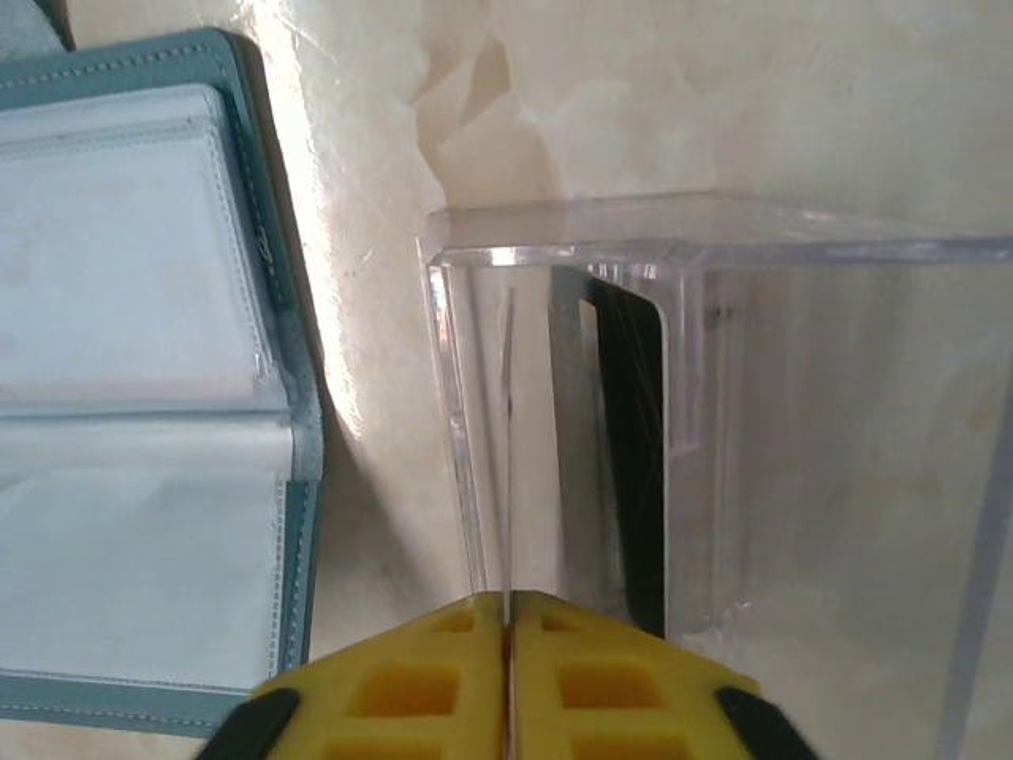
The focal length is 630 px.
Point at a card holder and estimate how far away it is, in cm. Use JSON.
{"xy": [163, 447], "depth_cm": 15.3}
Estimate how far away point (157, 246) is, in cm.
13.3
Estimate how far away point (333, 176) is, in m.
0.132
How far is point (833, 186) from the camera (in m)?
0.113
